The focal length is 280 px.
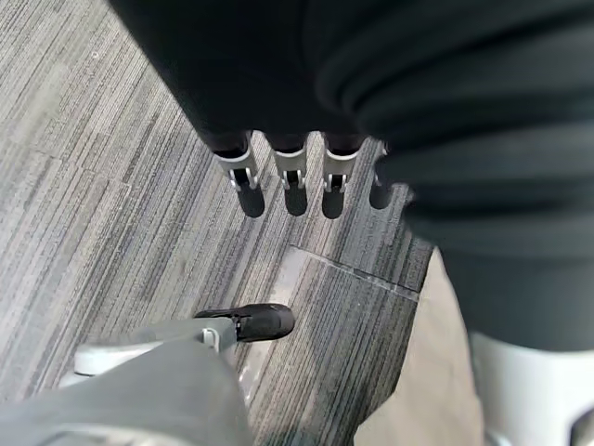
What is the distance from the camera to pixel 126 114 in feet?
1.90

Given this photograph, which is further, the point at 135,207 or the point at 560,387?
the point at 135,207

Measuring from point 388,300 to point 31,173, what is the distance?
756mm

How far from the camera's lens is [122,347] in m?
0.26

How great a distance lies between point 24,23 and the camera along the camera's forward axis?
0.59 meters

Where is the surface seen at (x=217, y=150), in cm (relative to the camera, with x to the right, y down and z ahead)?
(-3.8, -3.5, 12.2)

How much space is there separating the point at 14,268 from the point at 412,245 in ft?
2.56

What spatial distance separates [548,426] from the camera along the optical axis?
0.202ft

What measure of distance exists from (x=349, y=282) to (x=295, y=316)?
0.418 feet

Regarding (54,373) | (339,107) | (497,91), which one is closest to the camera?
(497,91)

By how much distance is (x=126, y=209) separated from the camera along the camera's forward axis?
55.8cm

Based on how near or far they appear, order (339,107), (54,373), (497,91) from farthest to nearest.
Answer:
(54,373) → (339,107) → (497,91)

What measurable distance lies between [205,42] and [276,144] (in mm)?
79

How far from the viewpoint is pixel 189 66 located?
0.07 m

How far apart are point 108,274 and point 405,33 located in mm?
645

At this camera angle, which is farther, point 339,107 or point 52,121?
point 52,121

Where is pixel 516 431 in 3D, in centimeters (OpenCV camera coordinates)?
(5.0, 4.7, 6.5)

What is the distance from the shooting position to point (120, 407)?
141 mm

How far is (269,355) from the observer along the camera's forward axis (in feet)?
1.80

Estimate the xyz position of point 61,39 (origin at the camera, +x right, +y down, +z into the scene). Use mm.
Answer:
(-516, -407, 588)

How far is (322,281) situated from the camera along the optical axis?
569 millimetres

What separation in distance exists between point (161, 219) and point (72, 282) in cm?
19.9
